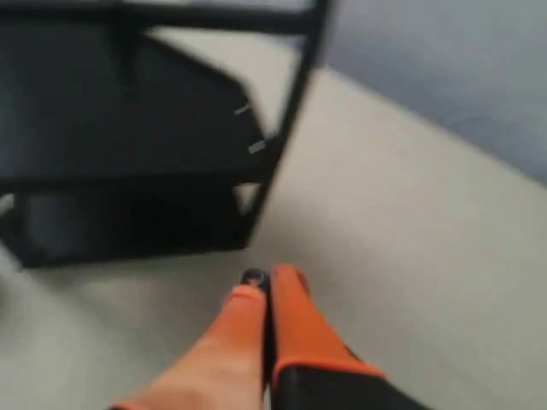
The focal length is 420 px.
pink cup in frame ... 0
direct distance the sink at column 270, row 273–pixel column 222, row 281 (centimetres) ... not visible
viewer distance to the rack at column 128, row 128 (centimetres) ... 33.6
